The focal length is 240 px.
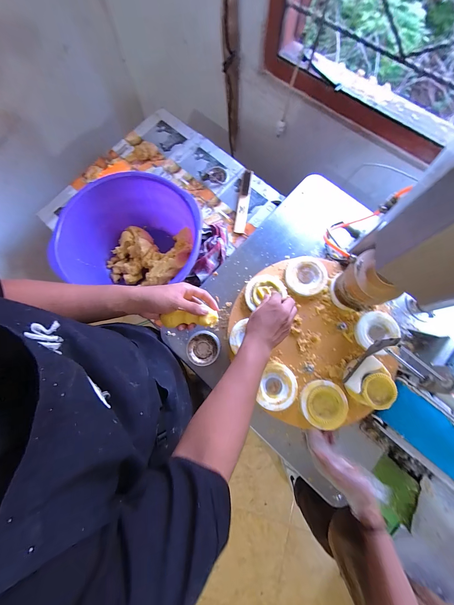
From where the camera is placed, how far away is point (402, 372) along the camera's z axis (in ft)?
1.82

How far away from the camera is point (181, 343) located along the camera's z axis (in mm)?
605

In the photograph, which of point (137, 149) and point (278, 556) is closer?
point (137, 149)

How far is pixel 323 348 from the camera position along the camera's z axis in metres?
0.56

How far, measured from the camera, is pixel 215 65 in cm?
111.4

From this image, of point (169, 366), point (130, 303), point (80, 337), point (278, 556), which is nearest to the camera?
point (80, 337)

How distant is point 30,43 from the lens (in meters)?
0.73

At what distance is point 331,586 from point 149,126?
2191mm

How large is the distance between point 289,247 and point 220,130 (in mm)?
791

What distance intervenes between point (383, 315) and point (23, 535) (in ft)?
2.08

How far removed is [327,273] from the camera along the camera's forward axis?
1.934 feet

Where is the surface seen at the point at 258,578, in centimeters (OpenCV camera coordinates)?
(14.6, 129.3, 110.3)

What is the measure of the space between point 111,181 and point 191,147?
0.34 m

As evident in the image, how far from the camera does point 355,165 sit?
771 mm

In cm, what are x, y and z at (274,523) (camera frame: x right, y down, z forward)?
(23.5, 108.4, 115.6)

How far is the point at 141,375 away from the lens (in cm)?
34.3

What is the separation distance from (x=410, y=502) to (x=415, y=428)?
0.580ft

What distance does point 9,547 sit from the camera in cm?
12.3

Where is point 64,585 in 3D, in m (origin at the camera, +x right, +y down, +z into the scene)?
(-0.093, 0.162, 0.135)

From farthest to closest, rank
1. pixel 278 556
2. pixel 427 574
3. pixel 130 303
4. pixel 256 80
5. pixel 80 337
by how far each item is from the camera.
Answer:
pixel 278 556 > pixel 256 80 > pixel 427 574 > pixel 130 303 > pixel 80 337

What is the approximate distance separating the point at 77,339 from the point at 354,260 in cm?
49.3

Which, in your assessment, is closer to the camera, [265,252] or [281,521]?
[265,252]
